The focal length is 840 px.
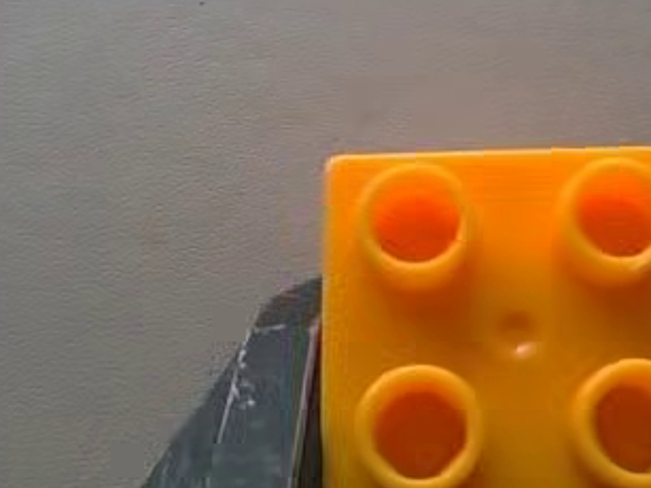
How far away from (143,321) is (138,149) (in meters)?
0.025

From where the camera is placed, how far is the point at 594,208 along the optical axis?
76mm

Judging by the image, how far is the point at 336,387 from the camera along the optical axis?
0.075m

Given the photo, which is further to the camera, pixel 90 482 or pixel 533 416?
pixel 90 482

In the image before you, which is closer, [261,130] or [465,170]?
[465,170]

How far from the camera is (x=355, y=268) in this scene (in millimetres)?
78

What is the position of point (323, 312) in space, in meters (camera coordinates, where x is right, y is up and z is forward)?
(0.000, -0.006, 0.078)

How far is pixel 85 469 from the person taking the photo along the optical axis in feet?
0.342

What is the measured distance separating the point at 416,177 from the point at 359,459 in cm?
2.6

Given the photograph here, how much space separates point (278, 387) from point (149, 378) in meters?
0.035

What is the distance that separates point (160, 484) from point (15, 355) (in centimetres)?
4.9

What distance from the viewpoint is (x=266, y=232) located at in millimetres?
111

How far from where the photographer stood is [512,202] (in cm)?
7.7

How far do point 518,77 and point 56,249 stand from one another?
0.219ft

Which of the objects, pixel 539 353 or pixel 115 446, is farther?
pixel 115 446

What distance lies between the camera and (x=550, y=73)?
0.115 m

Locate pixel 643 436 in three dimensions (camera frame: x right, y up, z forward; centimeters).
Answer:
(2.7, -1.6, 6.9)

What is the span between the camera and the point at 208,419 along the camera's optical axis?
7.5cm

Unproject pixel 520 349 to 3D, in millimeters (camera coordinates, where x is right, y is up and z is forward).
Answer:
(17, -9, 73)

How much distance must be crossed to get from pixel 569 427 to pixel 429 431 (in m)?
0.012

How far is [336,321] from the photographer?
0.253 feet
